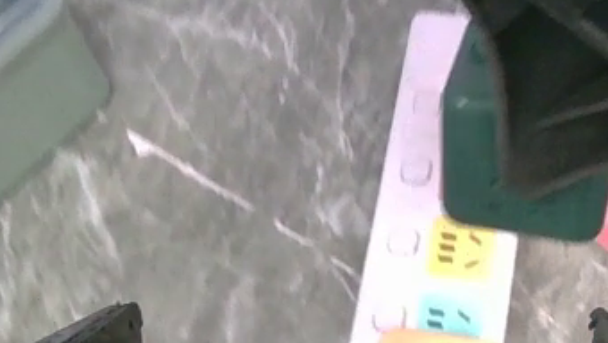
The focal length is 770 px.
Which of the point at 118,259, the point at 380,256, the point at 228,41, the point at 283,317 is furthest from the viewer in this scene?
the point at 228,41

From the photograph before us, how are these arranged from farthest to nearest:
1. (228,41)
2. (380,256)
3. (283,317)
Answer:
(228,41), (283,317), (380,256)

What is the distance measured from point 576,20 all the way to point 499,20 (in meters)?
0.023

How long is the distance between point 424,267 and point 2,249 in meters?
0.258

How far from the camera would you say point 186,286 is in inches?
17.92

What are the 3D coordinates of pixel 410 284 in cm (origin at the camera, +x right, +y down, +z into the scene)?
(5.6, 6.0, 40.0)

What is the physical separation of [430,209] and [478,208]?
0.154 meters

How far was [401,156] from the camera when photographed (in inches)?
16.96

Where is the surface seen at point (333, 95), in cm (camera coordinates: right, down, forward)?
(2.0, -4.7, 48.8)

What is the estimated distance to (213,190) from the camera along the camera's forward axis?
1.564 feet

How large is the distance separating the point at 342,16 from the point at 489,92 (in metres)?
0.288

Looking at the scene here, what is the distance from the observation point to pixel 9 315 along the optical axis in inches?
18.45

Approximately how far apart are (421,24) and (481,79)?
0.762 ft

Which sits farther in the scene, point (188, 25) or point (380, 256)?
point (188, 25)

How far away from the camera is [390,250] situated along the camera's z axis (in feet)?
1.343

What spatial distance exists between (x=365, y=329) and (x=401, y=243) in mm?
50

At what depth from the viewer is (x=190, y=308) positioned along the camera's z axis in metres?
0.450

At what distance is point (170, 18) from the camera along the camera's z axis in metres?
0.532

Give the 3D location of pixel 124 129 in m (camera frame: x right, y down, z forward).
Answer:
(-0.111, -0.025, 0.505)

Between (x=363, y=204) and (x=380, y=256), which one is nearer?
(x=380, y=256)

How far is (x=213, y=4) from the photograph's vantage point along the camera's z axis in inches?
20.87

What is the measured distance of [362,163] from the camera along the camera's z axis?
0.466 metres

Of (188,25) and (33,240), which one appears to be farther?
(188,25)
